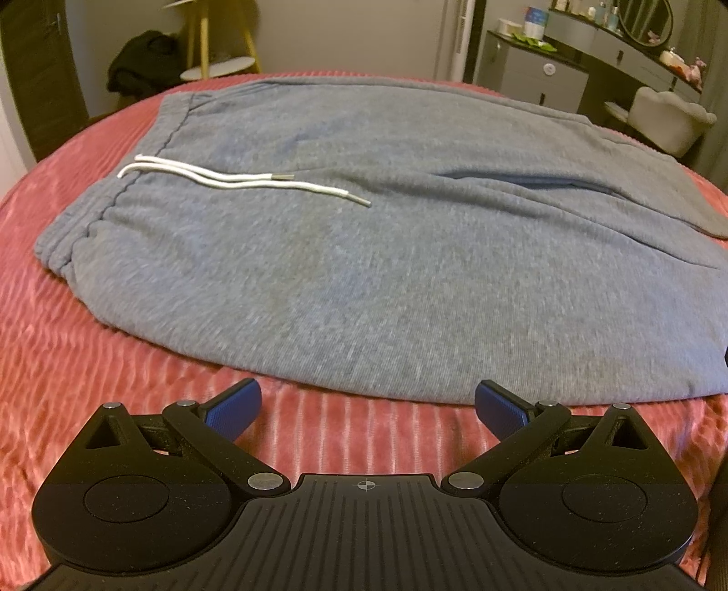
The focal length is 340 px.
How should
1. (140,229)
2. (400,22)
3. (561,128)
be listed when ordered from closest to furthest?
(140,229), (561,128), (400,22)

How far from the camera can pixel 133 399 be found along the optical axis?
156mm

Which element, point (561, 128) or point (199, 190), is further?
point (561, 128)

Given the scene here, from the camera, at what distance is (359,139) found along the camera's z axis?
0.306 meters

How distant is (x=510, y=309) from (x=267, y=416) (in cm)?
15.7

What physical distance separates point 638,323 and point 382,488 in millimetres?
257

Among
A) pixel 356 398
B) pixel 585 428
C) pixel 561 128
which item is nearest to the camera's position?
pixel 585 428

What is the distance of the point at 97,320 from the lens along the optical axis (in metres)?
0.187

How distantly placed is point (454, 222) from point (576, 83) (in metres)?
1.462

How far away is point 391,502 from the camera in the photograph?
2.25 inches

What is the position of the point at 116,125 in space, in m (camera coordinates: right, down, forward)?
(-0.409, -0.295, 0.387)

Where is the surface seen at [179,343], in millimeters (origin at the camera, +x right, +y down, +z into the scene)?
(-109, 21, 175)

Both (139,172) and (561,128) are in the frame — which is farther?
(561,128)

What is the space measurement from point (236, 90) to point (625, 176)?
55.7 centimetres

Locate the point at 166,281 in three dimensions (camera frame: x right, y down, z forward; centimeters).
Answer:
(-13.5, -1.7, 20.1)

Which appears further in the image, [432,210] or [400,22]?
[400,22]

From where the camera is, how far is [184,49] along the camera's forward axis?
3.799 feet

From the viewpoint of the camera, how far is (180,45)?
1.128m

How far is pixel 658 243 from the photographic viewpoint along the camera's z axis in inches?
10.57

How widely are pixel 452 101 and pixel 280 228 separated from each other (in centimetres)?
32.5

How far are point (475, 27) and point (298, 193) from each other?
1479 millimetres

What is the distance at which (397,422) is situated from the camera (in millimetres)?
168

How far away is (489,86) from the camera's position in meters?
1.225
